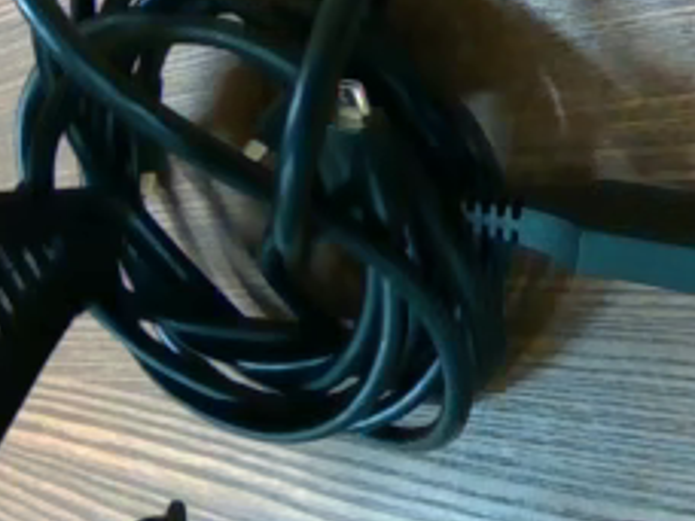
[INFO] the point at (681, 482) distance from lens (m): 0.187
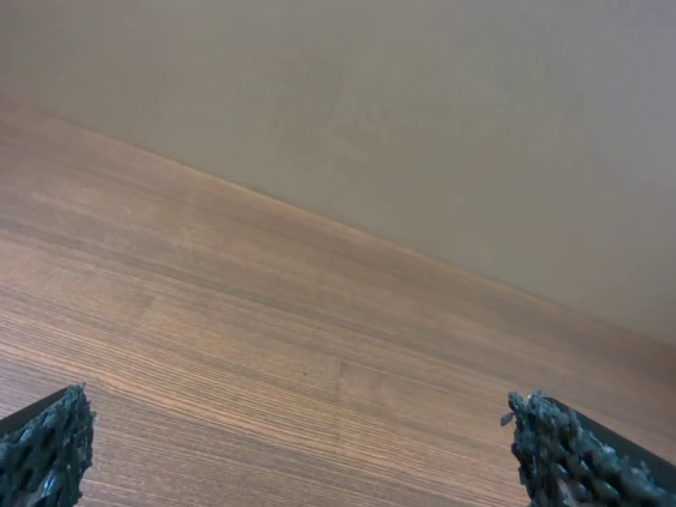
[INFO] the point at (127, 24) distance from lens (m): 0.519
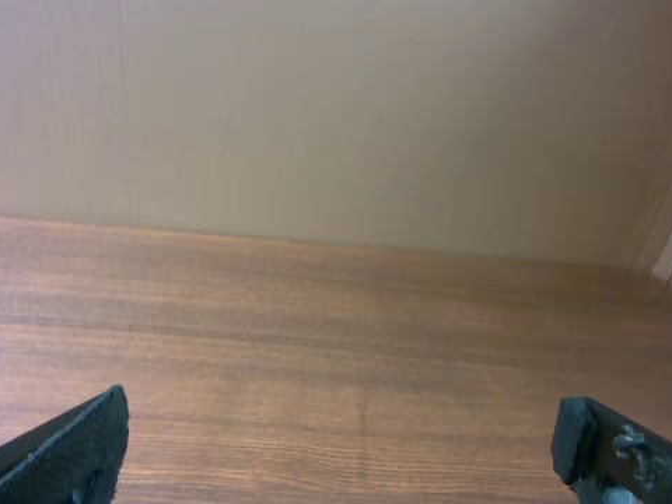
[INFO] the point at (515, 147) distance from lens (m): 0.601
